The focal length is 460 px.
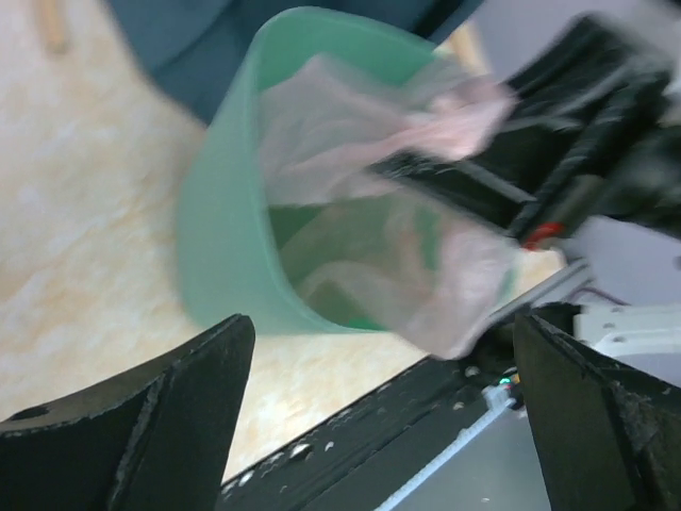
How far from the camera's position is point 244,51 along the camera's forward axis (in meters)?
0.56

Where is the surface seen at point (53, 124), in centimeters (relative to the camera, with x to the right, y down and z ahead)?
(-26.3, -12.1, 44.6)

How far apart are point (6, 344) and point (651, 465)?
1.500 ft

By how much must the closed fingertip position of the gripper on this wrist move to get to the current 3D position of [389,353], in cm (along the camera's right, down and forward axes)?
(5.0, 10.5, 43.0)

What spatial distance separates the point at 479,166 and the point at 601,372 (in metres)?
0.14

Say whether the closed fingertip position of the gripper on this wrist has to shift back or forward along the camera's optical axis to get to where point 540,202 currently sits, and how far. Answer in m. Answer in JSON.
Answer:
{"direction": "forward", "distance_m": 0.062}

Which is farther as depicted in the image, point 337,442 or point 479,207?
point 337,442

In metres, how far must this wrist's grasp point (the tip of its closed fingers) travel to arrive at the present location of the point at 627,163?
0.13

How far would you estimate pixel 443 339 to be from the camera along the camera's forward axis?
0.24 metres

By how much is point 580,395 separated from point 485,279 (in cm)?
14.5

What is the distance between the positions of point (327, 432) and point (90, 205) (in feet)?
1.09

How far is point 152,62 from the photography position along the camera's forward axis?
0.49m

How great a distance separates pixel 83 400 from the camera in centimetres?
7.9

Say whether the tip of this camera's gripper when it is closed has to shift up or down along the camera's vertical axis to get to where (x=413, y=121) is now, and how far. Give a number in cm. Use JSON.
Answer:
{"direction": "up", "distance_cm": 8.3}

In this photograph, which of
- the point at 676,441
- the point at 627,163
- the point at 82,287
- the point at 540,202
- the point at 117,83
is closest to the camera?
the point at 676,441

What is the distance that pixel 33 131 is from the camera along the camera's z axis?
1.430 feet

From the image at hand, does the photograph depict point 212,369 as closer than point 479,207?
Yes

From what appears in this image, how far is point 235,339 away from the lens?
131mm

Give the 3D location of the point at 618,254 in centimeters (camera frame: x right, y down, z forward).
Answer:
(51.6, -0.1, 80.4)

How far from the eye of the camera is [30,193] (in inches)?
16.70

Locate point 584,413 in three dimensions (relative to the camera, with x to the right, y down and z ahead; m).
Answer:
(0.049, 0.032, 0.088)

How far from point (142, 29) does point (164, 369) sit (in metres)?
0.50

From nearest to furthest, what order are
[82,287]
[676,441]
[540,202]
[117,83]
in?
[676,441] < [540,202] < [82,287] < [117,83]

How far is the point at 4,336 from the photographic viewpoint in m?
0.40

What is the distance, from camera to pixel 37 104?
442 millimetres

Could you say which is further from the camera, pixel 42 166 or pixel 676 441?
pixel 42 166

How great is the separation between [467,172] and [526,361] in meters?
0.11
